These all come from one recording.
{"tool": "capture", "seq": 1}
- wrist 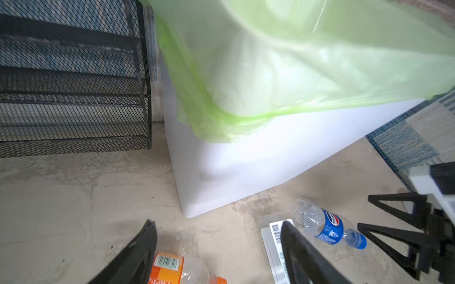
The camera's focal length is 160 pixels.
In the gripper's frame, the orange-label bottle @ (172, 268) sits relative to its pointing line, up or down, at 0.16 m down.
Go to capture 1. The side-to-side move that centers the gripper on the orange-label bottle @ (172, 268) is 0.06 m left.
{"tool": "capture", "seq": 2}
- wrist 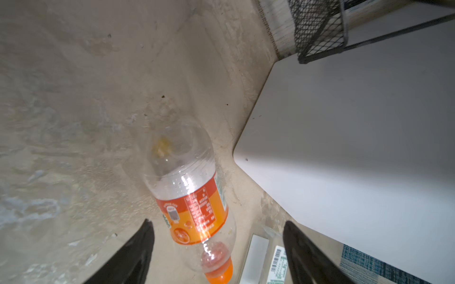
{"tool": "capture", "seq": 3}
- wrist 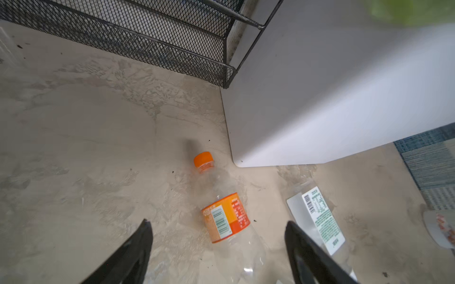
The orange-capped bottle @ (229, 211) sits 0.12 m from the gripper's fingertips.
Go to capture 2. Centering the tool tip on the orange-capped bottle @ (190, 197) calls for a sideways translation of 0.02 m left.
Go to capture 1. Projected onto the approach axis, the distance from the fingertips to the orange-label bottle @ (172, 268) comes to 0.06 m.
